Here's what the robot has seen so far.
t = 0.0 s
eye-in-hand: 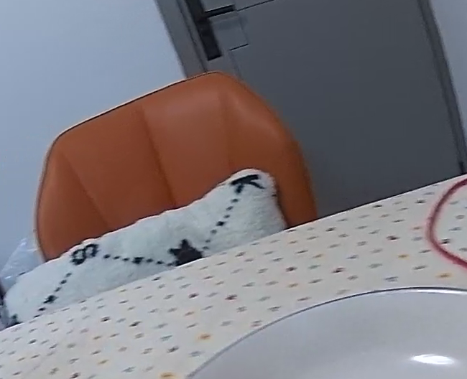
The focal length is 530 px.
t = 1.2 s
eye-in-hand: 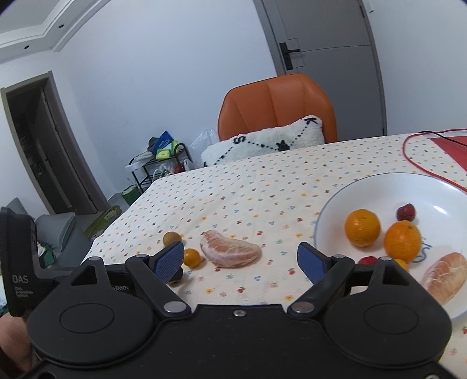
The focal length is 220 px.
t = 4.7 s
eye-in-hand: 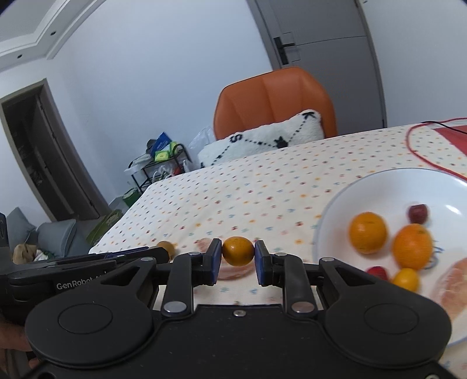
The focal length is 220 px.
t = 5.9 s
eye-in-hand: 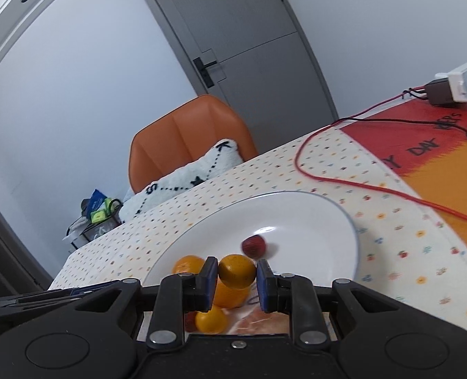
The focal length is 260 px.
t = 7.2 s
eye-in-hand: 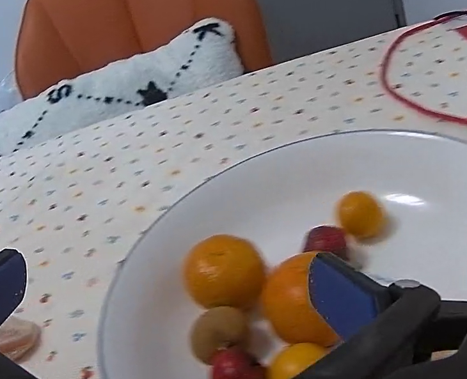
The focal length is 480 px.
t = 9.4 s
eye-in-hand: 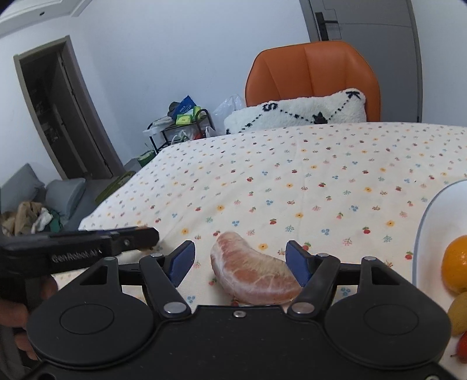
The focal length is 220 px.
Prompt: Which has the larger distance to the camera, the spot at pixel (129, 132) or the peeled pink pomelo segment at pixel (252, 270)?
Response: the spot at pixel (129, 132)

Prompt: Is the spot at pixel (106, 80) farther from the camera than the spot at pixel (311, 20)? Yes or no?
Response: yes

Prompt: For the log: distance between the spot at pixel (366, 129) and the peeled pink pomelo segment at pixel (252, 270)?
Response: ~0.30 m

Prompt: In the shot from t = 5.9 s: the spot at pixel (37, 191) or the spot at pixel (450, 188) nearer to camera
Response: the spot at pixel (450, 188)

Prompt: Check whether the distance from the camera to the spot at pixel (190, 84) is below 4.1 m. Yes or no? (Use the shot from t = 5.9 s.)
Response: yes

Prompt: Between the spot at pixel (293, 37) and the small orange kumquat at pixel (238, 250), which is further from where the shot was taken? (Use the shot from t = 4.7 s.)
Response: the spot at pixel (293, 37)

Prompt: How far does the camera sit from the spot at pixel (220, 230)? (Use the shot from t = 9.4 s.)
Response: ~0.22 m

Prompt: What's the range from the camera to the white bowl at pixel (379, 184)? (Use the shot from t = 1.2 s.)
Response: ~0.24 m

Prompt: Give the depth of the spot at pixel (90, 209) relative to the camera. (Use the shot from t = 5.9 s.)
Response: ~1.93 m

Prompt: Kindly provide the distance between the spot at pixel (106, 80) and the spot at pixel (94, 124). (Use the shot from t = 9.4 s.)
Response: ~0.56 m

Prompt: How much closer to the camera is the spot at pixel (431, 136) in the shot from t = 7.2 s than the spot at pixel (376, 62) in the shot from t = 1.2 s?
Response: 1.03 m

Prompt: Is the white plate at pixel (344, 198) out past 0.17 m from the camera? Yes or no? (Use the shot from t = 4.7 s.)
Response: yes

